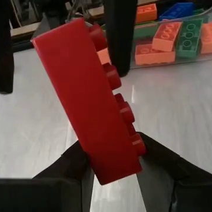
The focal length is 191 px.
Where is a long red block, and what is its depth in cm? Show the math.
Location: (88, 94)
Endpoints: (62, 25), (132, 174)
Span in the image = √((132 - 62)² + (174 - 25)²) = 165 px
True span ≈ 6.7 cm
Distance = focal length × true span / span in the image = 191 × 6.7 / 165 = 7.8 cm
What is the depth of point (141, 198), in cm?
20.5
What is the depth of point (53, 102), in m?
0.34
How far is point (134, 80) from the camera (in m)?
0.33
